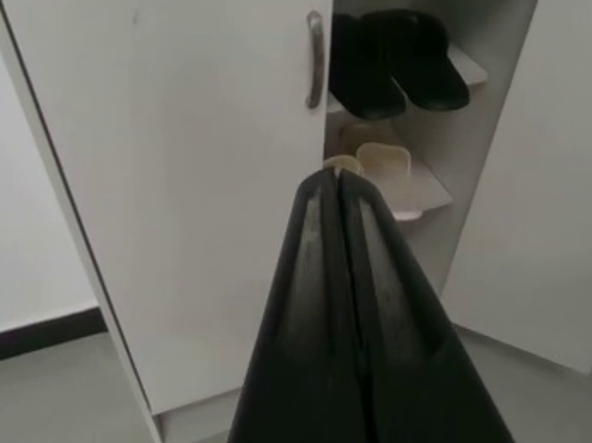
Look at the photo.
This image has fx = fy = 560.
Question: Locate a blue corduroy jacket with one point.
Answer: No blue corduroy jacket in this image.

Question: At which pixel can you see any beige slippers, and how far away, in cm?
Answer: (388, 167), 87.9 centimeters

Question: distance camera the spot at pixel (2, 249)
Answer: 88.7 centimeters.

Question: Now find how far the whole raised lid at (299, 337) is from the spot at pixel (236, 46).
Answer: No whole raised lid visible.

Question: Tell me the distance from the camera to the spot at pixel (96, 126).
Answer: 46.1 centimeters.

